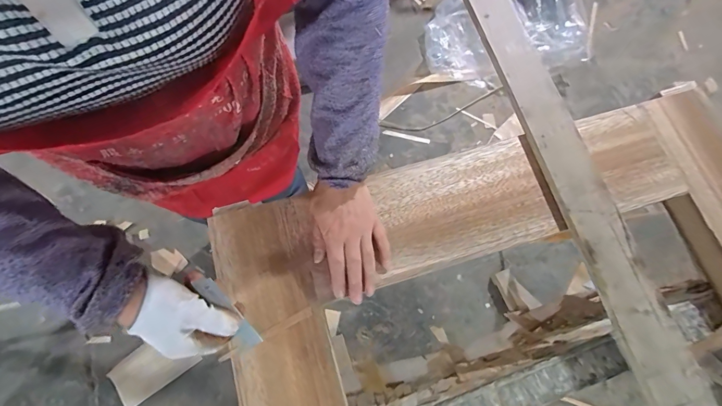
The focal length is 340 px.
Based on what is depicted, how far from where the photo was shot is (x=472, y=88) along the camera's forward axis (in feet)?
4.958

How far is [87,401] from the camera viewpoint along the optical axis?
1118 mm

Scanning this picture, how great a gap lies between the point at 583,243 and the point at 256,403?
46.9 cm

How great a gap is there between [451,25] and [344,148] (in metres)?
1.458

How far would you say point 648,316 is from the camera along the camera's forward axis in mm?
437

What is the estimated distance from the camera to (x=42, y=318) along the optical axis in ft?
4.010

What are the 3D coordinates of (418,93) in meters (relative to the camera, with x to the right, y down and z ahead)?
(0.250, -0.476, 1.487)

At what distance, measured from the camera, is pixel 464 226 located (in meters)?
0.481

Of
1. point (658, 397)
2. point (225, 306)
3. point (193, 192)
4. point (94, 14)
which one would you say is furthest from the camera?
point (193, 192)

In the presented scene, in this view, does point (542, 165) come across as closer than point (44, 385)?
Yes

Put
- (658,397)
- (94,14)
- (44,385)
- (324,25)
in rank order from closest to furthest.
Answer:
(94,14)
(324,25)
(658,397)
(44,385)

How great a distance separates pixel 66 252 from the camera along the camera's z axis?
0.295 m

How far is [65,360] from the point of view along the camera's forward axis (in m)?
1.173

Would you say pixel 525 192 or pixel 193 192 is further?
pixel 193 192

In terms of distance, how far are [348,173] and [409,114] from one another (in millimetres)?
1112

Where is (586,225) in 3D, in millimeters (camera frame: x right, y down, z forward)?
(305, 30, 464)

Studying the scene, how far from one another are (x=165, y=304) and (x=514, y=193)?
0.455 metres

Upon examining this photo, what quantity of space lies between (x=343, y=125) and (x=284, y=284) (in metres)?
0.220

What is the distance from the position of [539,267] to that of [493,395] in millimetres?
960

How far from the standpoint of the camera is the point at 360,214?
0.435 meters

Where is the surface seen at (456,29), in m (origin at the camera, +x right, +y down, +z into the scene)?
(0.436, -0.790, 1.562)

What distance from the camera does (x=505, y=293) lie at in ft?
3.922

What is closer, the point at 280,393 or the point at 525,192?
the point at 280,393
